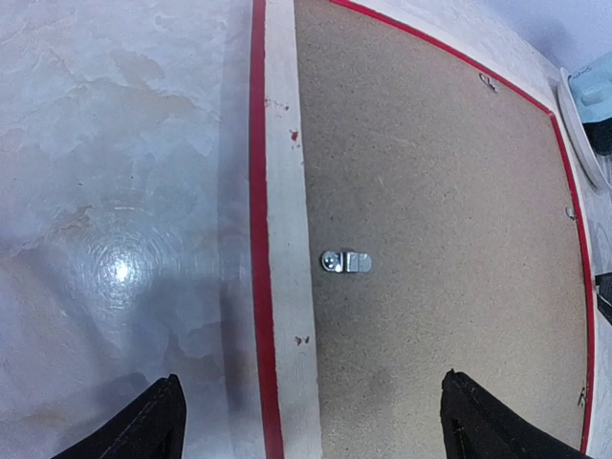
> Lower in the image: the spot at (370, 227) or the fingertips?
The fingertips
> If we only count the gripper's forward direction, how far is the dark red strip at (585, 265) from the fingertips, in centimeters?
16.3 cm
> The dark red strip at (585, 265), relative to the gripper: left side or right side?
Right
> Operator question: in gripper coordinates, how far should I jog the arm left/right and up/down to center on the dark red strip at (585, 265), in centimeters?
29.5 cm right / 6.6 cm down
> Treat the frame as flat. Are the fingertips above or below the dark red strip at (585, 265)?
Below
